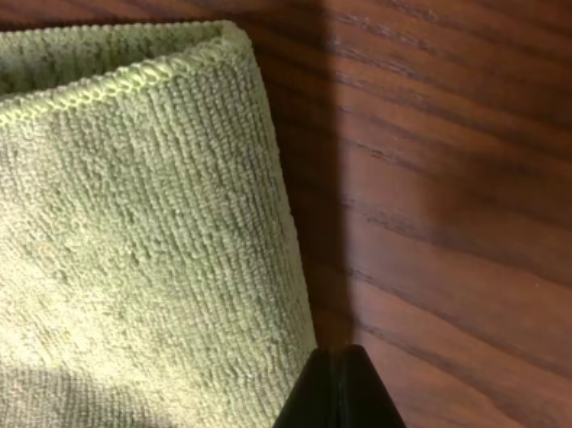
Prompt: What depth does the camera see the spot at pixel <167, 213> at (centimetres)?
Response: 9.9 centimetres or so.

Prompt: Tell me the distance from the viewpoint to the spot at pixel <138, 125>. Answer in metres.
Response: About 0.093 metres.

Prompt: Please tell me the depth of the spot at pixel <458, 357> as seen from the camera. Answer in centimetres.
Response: Maybe 13.2 centimetres.

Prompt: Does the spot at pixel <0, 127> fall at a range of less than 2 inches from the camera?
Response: No.

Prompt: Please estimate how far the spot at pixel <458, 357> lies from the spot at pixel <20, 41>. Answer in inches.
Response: approx 5.9 inches

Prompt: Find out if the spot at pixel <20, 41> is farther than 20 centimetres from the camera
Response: No.

